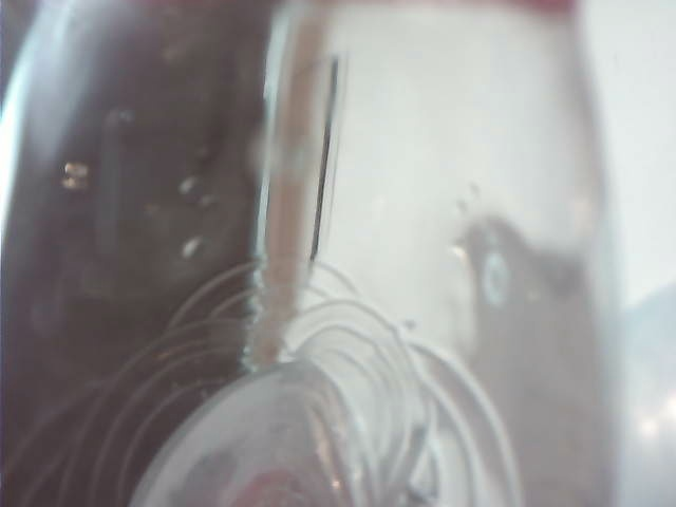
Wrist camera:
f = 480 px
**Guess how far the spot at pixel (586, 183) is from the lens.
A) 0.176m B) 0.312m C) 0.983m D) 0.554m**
A) 0.176m

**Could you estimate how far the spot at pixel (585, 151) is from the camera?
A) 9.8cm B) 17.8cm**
B) 17.8cm

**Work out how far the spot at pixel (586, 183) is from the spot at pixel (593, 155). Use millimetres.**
10mm

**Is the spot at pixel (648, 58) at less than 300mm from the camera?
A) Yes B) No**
A) Yes

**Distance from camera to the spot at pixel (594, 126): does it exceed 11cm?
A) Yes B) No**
A) Yes

